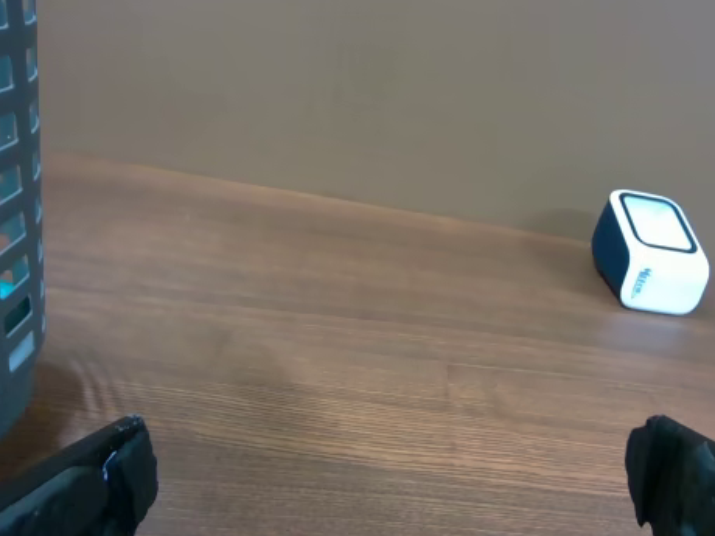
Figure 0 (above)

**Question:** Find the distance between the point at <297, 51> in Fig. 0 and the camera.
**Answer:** Maybe 0.552 metres.

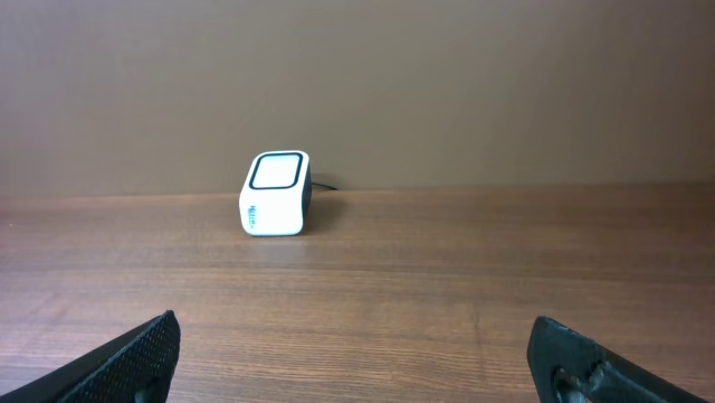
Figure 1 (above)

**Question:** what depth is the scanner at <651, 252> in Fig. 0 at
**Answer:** Depth: 0.480 metres.

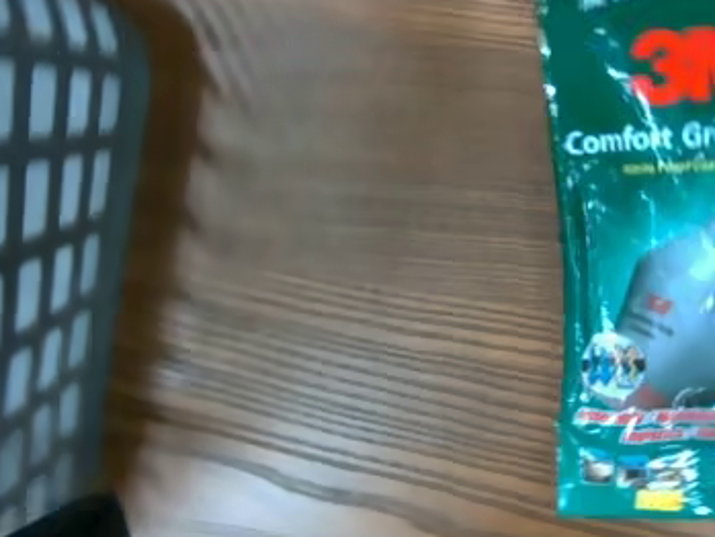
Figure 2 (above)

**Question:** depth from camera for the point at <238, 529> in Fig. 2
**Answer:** Depth: 0.382 metres.

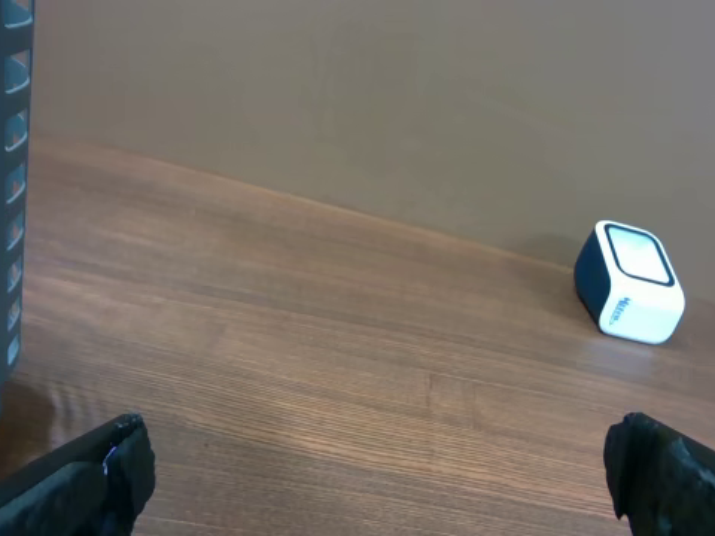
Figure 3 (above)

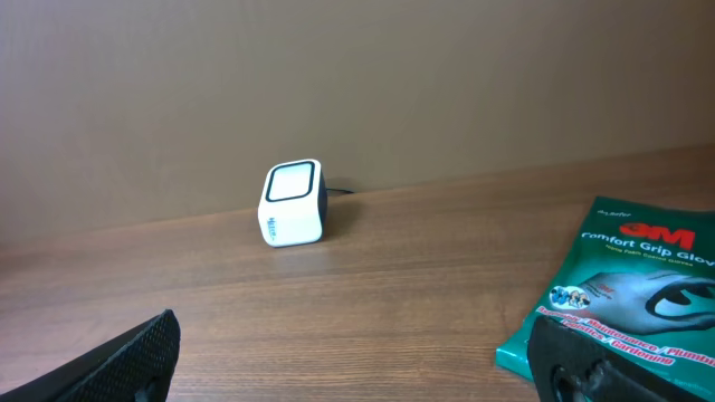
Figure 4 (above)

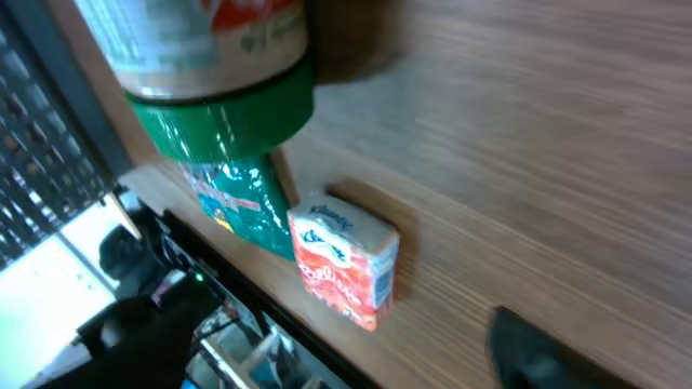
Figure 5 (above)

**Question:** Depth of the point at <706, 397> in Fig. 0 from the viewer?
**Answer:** 0.395 metres.

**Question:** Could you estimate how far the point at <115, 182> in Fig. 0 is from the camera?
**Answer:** Somewhere near 0.572 metres.

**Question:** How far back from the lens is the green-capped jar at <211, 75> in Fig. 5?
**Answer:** 0.101 metres, roughly.

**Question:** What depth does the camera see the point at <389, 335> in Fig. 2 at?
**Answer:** 0.336 metres, roughly.

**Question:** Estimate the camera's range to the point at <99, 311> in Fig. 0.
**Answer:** The depth is 0.385 metres.

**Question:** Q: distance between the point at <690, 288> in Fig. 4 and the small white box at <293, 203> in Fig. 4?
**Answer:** About 0.424 metres.

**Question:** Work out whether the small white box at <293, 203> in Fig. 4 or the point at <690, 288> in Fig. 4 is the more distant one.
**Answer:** Farther: the small white box at <293, 203> in Fig. 4

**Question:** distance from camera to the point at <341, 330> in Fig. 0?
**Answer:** Its depth is about 0.407 metres.

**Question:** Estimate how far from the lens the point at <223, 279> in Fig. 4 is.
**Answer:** About 0.482 metres.

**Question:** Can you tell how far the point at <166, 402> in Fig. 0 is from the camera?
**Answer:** I'd estimate 0.319 metres.

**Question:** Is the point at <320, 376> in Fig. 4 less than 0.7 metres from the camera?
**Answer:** yep

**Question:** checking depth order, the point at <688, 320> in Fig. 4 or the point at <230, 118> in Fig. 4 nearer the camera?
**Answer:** The point at <688, 320> in Fig. 4 is the nearer one.

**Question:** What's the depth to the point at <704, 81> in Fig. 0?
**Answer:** It's roughly 0.526 metres from the lens.

